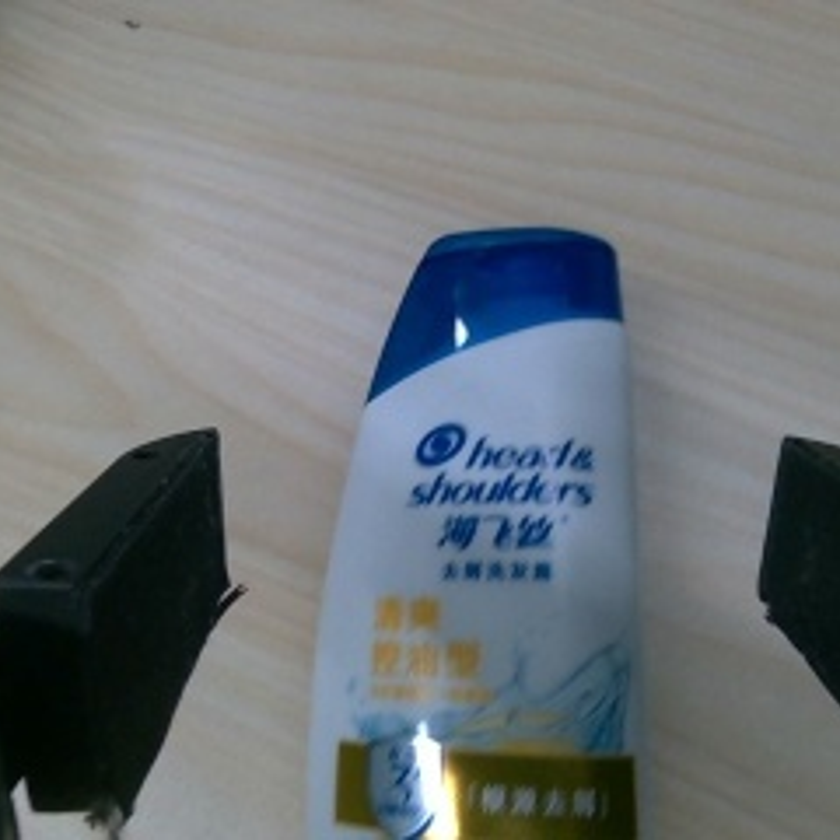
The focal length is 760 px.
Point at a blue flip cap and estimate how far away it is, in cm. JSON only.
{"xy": [505, 281], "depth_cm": 14.8}
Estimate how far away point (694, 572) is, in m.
0.163
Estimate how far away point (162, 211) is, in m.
0.199
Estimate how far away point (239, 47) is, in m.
0.213
